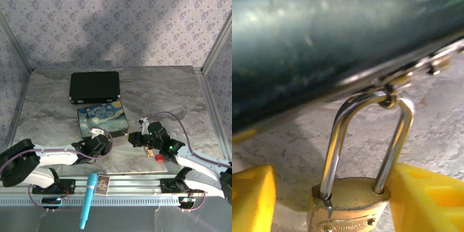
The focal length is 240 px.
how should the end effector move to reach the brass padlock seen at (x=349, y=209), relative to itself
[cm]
right by 0.7 cm, down by 0.3 cm, back by 1.2 cm

